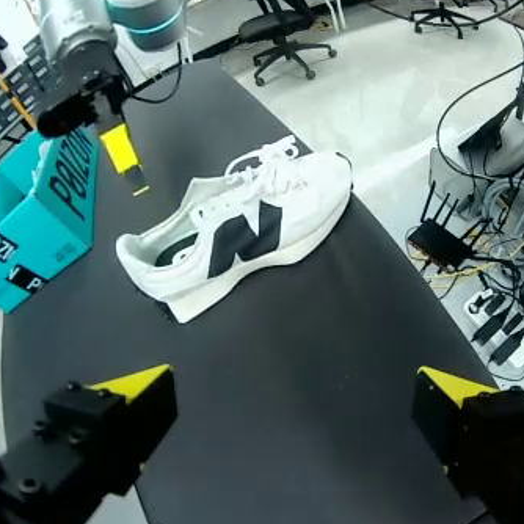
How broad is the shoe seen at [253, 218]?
~4.6 inches

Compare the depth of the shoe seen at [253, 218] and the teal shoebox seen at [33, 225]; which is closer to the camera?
The shoe

